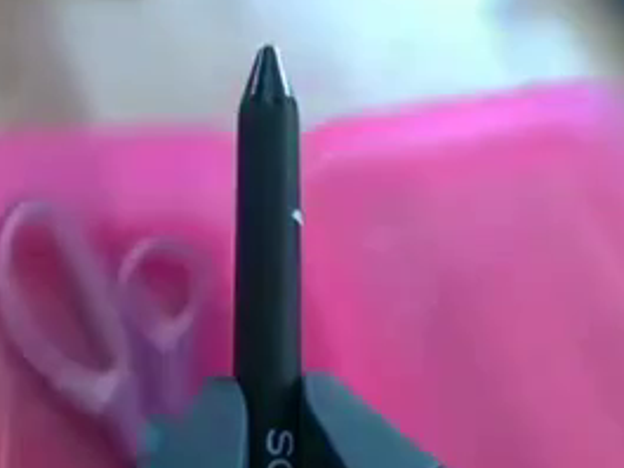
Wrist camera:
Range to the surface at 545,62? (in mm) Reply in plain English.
The camera's distance to the surface at 545,62 comes out to 431mm.
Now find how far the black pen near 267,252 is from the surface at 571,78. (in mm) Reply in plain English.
Between the surface at 571,78 and the black pen near 267,252, the distance is 362mm.
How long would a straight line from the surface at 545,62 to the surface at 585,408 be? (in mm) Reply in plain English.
As the crow flies, the surface at 545,62 to the surface at 585,408 is 203mm.
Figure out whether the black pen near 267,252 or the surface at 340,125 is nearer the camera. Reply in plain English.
Of the surface at 340,125 and the black pen near 267,252, the one in front from the camera's view is the black pen near 267,252.
